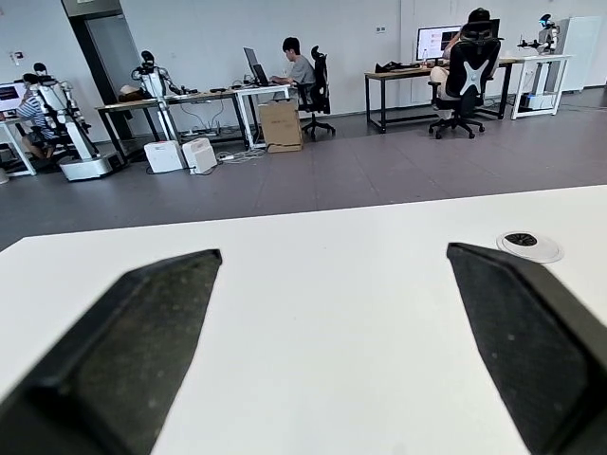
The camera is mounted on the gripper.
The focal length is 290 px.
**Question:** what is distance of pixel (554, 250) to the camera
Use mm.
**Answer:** Roughly 315 mm

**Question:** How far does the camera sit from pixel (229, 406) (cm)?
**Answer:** Roughly 20.7 cm

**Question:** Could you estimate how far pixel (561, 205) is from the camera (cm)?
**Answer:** Roughly 38.8 cm

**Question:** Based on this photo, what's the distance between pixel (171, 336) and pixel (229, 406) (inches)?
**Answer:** Roughly 6.7 in

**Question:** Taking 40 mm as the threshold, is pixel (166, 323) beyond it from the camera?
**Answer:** Yes

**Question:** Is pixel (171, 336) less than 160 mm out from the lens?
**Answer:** Yes

